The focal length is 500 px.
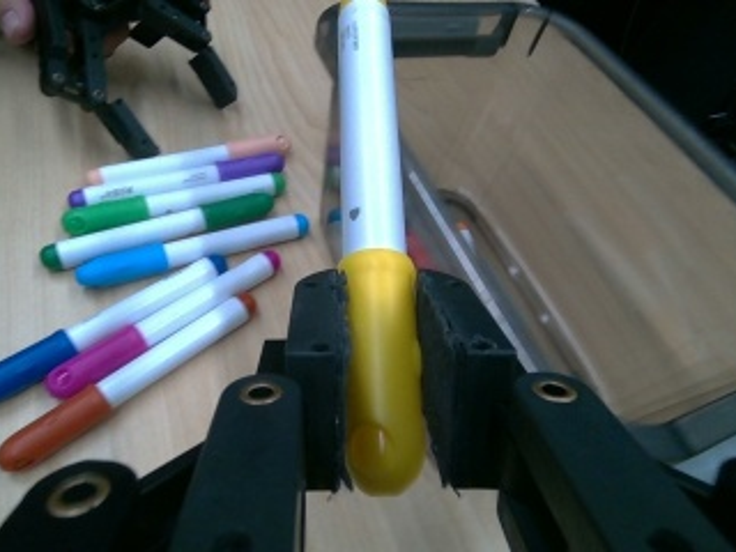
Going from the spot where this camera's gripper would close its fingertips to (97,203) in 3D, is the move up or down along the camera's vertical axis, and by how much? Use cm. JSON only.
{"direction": "up", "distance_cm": 4.9}

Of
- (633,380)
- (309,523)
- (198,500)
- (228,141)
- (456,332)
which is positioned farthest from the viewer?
(228,141)

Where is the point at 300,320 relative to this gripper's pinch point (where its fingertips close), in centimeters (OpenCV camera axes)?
(-1.4, 0.1, -2.6)

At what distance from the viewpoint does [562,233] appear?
0.331 metres

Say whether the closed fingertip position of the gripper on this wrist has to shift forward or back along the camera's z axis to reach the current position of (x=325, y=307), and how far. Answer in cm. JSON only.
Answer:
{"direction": "back", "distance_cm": 2.1}

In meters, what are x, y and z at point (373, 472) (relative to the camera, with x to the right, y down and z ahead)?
(0.001, 0.036, 0.092)

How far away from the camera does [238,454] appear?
59mm

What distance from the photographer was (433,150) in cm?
35.3

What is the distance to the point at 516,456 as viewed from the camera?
7.5 cm

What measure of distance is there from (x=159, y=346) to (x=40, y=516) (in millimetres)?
203

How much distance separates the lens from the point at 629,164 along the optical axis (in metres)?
0.280

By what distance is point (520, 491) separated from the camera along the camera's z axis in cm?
7.4

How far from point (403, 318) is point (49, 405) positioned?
203 mm

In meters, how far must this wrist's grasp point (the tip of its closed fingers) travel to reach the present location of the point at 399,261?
0.014

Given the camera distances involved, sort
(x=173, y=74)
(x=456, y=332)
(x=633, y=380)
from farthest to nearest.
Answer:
(x=173, y=74) → (x=633, y=380) → (x=456, y=332)

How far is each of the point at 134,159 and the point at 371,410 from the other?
0.975 feet

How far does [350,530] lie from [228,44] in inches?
15.29

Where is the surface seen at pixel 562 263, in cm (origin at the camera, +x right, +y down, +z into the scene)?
(12.8, -0.8, 33.9)

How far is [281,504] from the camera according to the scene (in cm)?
5.2

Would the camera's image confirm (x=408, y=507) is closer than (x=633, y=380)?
Yes

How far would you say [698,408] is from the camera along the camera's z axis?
152mm

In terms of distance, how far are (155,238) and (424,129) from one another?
18.3cm

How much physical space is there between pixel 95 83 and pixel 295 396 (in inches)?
11.57

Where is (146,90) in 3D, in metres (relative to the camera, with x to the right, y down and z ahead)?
(-0.168, -0.140, 0.367)

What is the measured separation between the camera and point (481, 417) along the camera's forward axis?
0.260 feet

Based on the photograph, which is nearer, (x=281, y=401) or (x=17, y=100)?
(x=281, y=401)

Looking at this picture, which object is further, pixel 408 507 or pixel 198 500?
pixel 408 507
